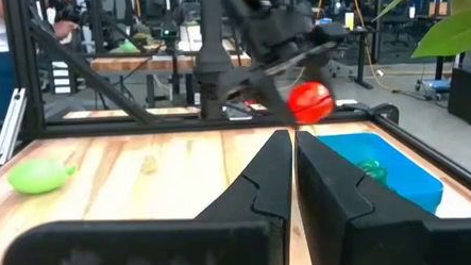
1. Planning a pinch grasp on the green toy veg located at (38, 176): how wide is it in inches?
Roughly 1.8in.
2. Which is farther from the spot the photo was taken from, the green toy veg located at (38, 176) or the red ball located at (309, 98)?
The green toy veg.
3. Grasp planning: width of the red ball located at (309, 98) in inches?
Roughly 2.0in.
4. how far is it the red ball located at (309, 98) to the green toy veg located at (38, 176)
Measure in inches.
Roughly 15.5in.
